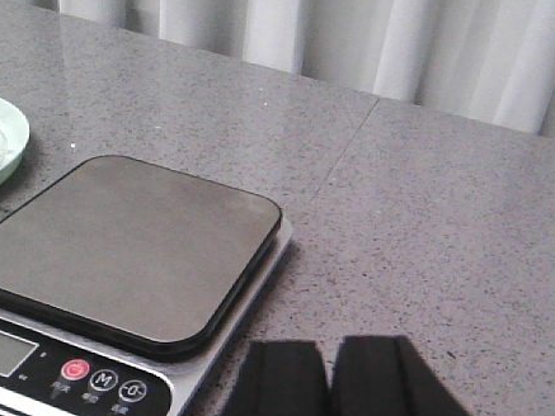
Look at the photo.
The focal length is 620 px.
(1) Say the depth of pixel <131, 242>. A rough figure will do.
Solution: About 35 centimeters.
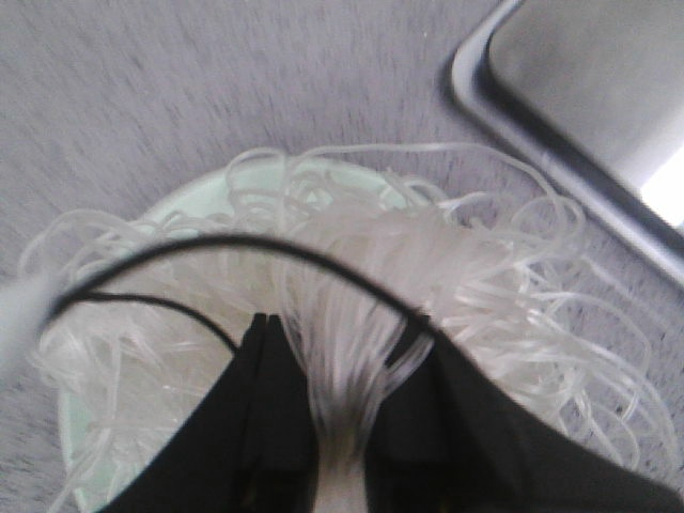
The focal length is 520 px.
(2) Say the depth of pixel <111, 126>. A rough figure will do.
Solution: About 27 centimeters.
